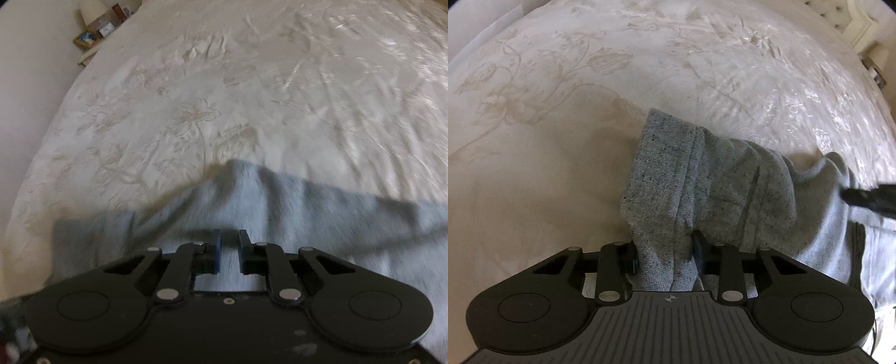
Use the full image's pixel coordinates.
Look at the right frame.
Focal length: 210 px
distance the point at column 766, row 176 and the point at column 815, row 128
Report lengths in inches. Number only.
8.7
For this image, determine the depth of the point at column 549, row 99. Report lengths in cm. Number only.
16.4
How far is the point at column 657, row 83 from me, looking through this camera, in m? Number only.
0.200
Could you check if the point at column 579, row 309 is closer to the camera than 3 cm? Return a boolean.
false
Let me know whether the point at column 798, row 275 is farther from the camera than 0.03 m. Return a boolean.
true
